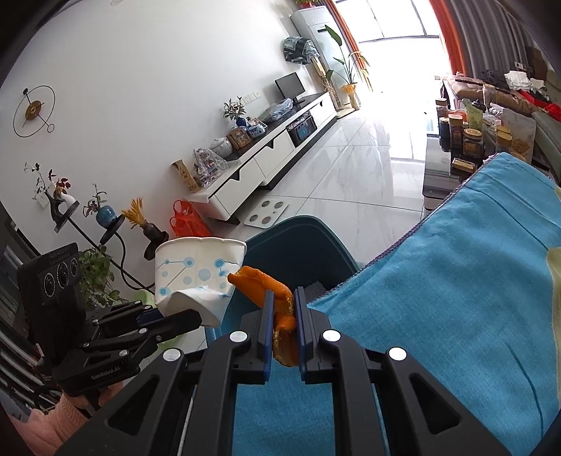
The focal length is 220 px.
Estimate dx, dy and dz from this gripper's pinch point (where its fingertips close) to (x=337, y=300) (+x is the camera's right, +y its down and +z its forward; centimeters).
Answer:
(4.1, 0.7, 2.7)

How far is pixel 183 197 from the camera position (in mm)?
1558

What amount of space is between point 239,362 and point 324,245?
0.251 metres

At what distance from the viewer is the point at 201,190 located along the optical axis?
1500 mm

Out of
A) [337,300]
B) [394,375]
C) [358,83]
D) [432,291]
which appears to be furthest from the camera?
[358,83]

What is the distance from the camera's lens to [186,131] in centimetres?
144.5

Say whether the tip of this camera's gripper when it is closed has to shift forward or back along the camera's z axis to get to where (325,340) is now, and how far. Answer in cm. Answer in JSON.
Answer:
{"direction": "back", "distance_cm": 5.3}

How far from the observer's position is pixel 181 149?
1460 millimetres

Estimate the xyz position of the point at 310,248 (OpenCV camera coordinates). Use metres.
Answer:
(0.045, 0.008, 0.346)

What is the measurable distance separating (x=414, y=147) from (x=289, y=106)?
131.2 cm

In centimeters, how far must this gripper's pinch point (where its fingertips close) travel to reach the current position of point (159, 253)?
13.7

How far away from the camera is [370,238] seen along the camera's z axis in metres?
1.065

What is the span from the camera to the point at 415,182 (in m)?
1.191

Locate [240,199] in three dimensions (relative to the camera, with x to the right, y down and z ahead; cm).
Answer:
(-32.0, -33.4, 159.8)

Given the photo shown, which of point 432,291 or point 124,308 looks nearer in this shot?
point 432,291

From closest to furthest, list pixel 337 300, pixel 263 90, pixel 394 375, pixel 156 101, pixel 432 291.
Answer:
pixel 394 375 → pixel 432 291 → pixel 337 300 → pixel 156 101 → pixel 263 90

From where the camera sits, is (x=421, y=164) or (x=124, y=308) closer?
(x=124, y=308)

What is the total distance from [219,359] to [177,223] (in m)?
1.524

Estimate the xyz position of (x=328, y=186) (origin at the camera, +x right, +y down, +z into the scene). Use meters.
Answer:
(0.340, -0.418, 1.522)

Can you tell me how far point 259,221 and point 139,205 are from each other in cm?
87.3

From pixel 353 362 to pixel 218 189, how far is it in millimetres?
1520

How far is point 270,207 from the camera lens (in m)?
1.626

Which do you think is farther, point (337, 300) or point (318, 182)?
point (318, 182)

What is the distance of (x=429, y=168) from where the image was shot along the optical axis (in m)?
0.658

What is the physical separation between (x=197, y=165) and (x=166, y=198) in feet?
1.160

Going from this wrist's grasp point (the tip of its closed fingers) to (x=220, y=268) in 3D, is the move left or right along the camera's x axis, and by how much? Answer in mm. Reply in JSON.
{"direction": "left", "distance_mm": 55}

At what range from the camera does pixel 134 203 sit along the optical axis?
1.151 m
